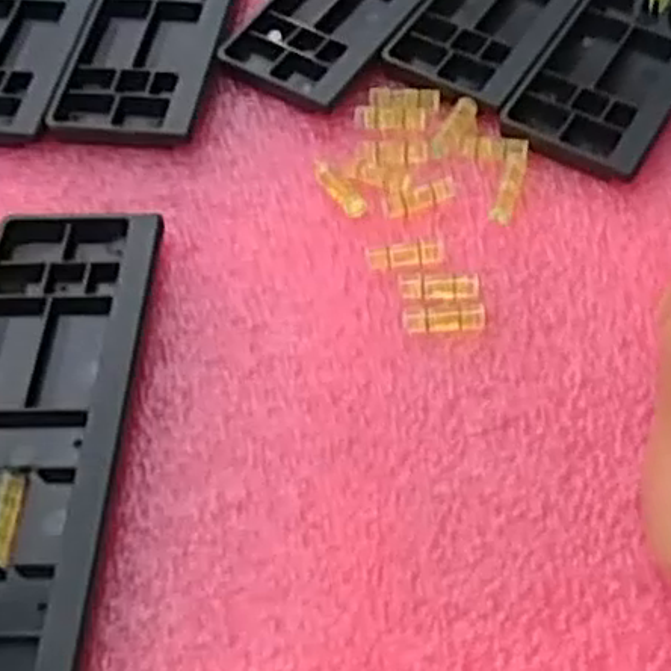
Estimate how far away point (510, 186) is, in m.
0.274
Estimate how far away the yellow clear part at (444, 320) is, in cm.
25.2
